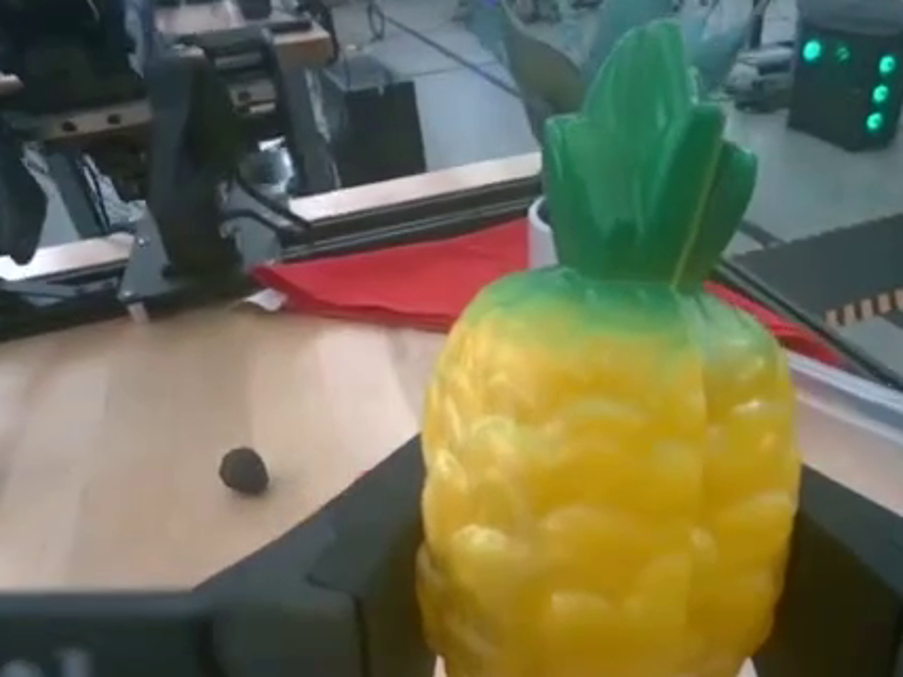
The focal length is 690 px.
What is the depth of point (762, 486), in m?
0.07
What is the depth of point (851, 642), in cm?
6.7
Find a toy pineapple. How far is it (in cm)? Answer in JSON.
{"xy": [612, 456], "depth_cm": 6.7}
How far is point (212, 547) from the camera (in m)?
0.34
